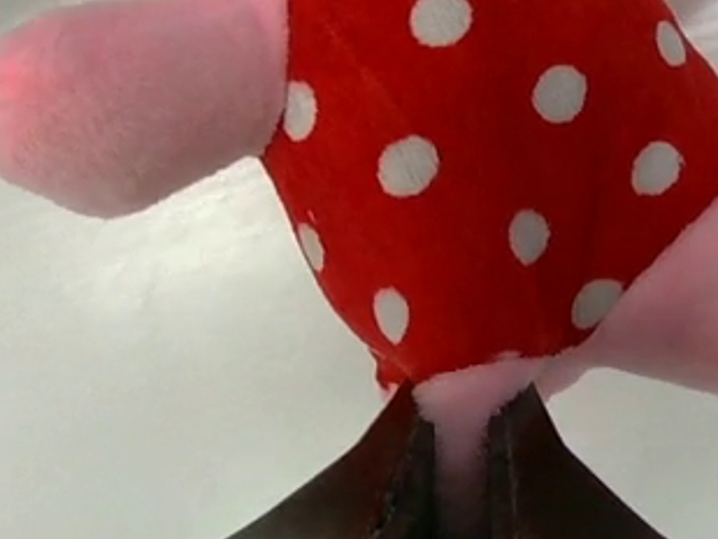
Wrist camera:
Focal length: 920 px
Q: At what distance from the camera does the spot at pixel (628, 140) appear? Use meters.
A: 0.119 m
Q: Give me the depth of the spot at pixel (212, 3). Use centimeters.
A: 12.4 cm
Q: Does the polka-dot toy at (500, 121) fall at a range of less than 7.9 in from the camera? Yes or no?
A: yes
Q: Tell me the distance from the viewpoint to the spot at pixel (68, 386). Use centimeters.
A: 28.8 cm
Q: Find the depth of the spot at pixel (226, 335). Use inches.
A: 10.6 in
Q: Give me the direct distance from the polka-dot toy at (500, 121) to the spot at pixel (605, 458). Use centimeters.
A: 15.1 cm
